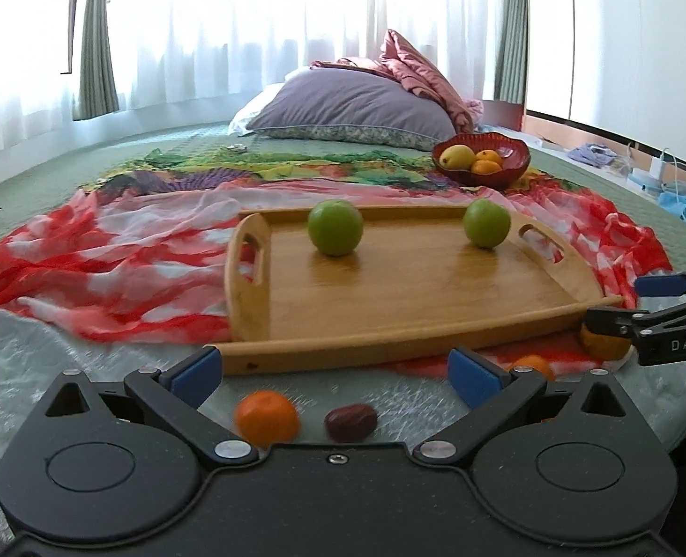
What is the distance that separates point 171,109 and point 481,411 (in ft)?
6.077

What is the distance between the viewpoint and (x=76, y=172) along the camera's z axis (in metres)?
0.798

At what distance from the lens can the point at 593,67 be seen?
97.5 centimetres

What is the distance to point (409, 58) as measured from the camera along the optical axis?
1089 millimetres

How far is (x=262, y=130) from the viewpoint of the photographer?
1024mm

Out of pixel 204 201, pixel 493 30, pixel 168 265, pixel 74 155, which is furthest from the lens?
pixel 493 30

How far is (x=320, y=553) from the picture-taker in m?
0.038

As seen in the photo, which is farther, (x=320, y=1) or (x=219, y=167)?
(x=320, y=1)

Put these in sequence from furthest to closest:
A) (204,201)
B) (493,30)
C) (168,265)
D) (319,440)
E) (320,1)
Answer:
(493,30), (320,1), (204,201), (168,265), (319,440)

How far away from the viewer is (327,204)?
0.343 m

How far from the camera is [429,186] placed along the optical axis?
1.959ft

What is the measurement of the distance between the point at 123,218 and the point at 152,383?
46.2 cm

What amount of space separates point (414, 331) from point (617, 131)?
1414 mm

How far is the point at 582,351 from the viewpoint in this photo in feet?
0.785

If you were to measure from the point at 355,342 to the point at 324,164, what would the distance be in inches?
19.26

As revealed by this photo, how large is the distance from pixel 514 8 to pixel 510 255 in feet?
6.123

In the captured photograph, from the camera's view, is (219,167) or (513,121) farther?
(513,121)

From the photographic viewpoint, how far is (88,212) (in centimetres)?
44.9

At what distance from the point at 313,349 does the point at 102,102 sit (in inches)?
67.25

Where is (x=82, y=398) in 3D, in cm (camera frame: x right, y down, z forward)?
(-6.8, 3.3, 6.9)

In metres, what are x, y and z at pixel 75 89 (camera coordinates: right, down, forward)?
(-1.233, -0.857, 1.072)

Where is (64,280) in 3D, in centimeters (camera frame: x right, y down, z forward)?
(-28.9, 0.6, 27.9)

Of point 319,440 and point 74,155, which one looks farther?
point 74,155
